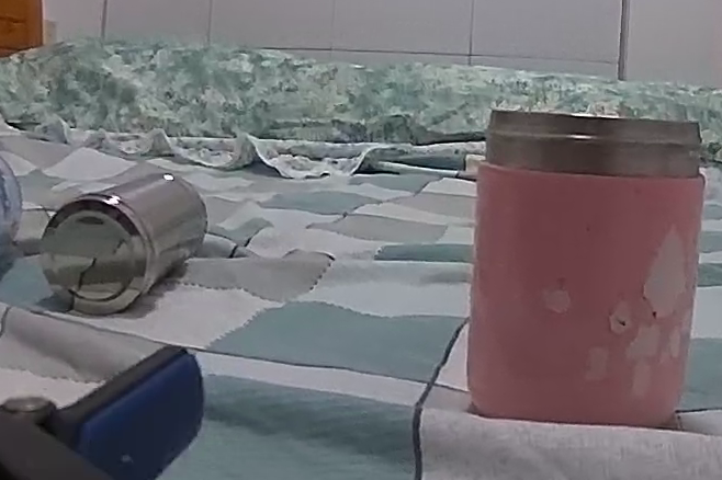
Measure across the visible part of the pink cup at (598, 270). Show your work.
Physical size ≈ 7.8 cm
Opposite edges: (475, 263), (695, 276)
Size in the image = sqrt((695 - 475)^2 + (276 - 263)^2) = 220 px
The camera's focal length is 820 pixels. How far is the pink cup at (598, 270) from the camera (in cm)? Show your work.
Distance from the camera = focal length * physical size / size in the image = 820 * 7.8 / 220 = 29.1 cm
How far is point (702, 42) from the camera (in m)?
2.287
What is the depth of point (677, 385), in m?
0.285
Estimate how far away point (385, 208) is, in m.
0.814
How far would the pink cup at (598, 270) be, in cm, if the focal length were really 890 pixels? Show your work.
Distance from the camera = focal length * physical size / size in the image = 890 * 7.8 / 220 = 31.6 cm
